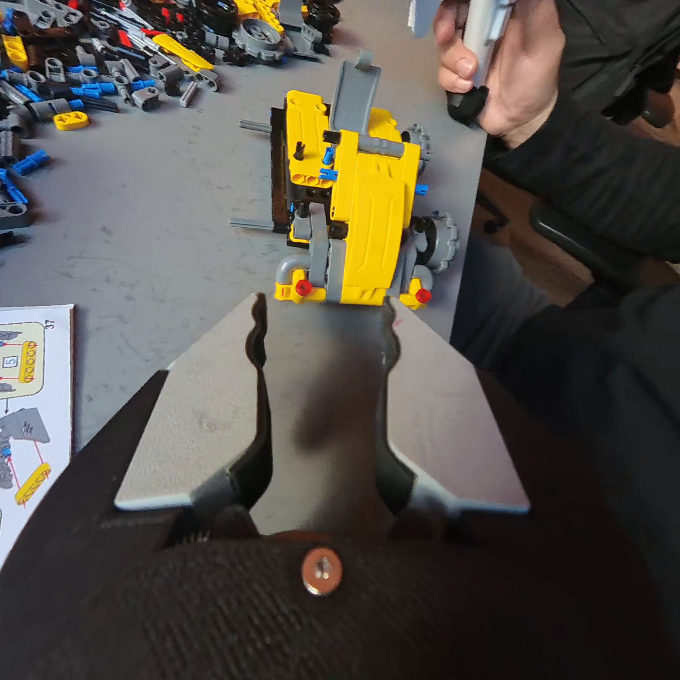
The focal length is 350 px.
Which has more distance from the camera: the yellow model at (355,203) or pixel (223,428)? the yellow model at (355,203)
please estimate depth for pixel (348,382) 179 millimeters
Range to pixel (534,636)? 46 millimeters
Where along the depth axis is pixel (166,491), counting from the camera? 63 millimeters
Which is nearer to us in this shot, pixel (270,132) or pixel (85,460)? pixel (85,460)
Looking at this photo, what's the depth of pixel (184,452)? 70 millimeters
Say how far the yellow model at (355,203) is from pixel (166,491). 140 millimeters
